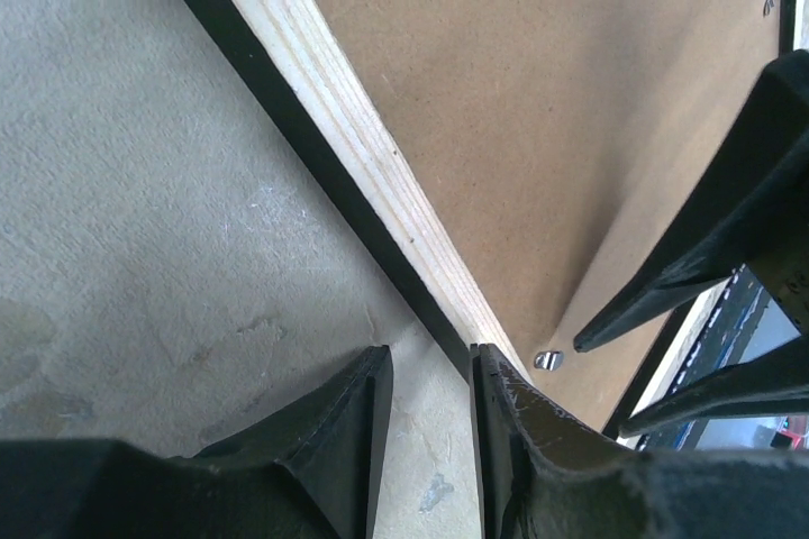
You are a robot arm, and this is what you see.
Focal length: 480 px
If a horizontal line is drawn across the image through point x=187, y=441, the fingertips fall above it.
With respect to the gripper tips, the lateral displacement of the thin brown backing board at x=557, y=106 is 4.4 centimetres to the right.
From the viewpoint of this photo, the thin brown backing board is 17.2 centimetres away.
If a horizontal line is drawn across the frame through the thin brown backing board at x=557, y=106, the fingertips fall below it.
